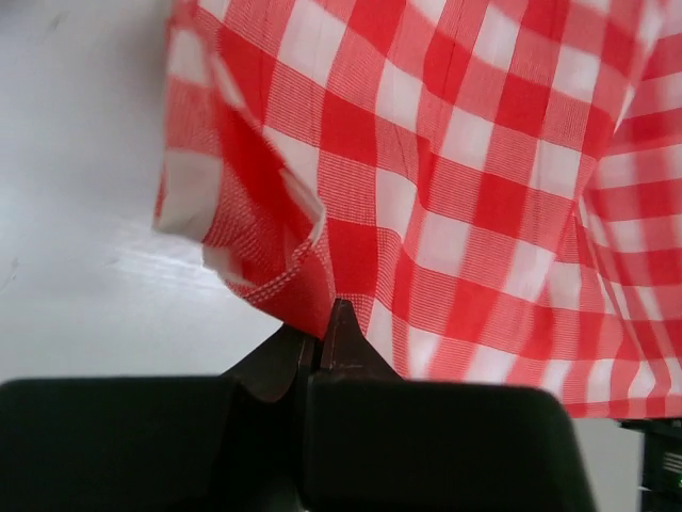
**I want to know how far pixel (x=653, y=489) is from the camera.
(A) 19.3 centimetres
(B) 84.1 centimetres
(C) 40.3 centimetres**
(C) 40.3 centimetres

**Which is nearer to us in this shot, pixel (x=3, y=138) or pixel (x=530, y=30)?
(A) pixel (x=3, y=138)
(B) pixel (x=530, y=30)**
(A) pixel (x=3, y=138)

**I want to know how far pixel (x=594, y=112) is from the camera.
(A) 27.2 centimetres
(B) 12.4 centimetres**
(A) 27.2 centimetres

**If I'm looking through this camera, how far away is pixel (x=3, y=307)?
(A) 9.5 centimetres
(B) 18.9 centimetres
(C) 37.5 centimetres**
(B) 18.9 centimetres

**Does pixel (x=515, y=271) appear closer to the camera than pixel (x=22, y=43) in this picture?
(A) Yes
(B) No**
(B) No

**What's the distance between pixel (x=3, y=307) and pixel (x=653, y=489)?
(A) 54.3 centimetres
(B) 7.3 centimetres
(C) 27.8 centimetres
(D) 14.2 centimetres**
(A) 54.3 centimetres

